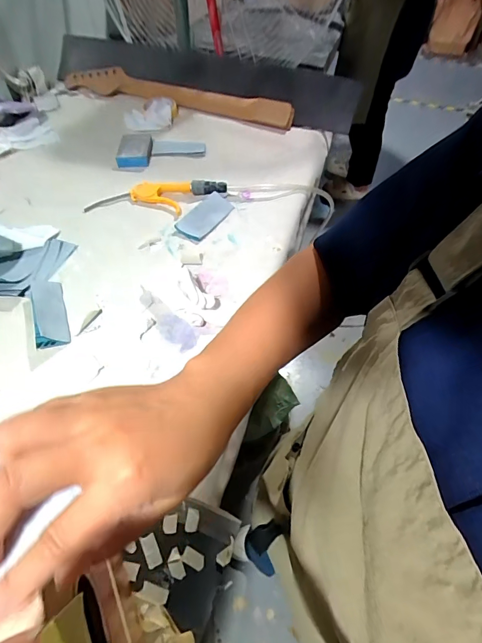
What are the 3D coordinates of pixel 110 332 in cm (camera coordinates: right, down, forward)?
(-20.4, 1.8, 59.1)

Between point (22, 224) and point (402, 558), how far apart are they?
2.587 feet

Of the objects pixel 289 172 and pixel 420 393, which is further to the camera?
pixel 289 172

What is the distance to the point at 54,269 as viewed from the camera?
0.680 meters

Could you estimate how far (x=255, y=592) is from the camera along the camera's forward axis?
3.344ft

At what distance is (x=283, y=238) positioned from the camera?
724mm

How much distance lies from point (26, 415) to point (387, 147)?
8.626ft

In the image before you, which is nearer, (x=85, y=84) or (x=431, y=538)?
(x=431, y=538)

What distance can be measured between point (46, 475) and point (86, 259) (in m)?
0.595

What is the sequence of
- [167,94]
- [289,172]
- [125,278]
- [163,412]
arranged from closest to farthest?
[163,412], [125,278], [289,172], [167,94]

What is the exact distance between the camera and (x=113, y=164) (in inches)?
33.80

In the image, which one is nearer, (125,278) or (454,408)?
(454,408)

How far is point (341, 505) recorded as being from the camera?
22.1 cm

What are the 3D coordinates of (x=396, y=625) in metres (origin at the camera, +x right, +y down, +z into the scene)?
(0.070, 0.136, 0.170)

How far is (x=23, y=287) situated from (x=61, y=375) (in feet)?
0.631

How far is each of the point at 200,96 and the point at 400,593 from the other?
107.3cm

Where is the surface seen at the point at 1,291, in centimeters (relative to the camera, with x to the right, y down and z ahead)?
(-39.6, -5.0, 62.4)

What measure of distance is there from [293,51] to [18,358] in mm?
935

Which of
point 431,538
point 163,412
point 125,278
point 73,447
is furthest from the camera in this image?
point 125,278

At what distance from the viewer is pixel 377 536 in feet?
0.591

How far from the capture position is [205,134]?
926mm

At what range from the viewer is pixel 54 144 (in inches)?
35.71

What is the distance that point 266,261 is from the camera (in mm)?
702
